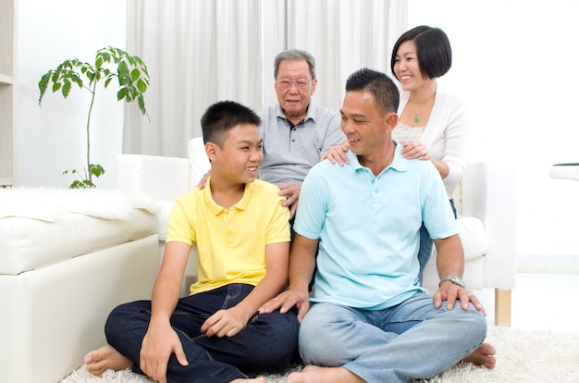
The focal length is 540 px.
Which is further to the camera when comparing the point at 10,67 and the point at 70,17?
the point at 70,17

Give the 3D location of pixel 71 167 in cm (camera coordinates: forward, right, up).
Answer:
(345, -140, 15)

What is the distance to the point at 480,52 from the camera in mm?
3340

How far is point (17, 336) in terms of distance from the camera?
3.69 feet

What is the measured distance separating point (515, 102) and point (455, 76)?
40cm

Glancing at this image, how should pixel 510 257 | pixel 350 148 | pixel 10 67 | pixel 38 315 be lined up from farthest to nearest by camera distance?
pixel 10 67 > pixel 510 257 > pixel 350 148 > pixel 38 315

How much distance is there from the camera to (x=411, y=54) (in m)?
1.96

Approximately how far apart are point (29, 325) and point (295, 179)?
1.01 meters

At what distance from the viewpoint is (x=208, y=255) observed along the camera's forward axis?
152 centimetres

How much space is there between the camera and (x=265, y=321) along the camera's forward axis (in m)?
1.31

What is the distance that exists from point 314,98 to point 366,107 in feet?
6.34

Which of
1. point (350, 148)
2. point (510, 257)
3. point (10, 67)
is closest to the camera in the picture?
point (350, 148)

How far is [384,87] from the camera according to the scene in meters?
1.45

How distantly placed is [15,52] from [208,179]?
1.46 m

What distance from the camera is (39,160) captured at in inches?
123

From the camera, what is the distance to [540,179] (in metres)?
3.26

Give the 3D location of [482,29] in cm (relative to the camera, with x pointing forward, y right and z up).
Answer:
(334, 120, 101)

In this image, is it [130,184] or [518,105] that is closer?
[130,184]

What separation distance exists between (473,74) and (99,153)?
99.9 inches

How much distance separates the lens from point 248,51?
3.39m

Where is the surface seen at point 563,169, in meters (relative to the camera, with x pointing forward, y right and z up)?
(1.30, 0.67, 0.05)

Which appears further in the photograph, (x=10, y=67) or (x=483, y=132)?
(x=483, y=132)

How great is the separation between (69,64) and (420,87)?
1.94m
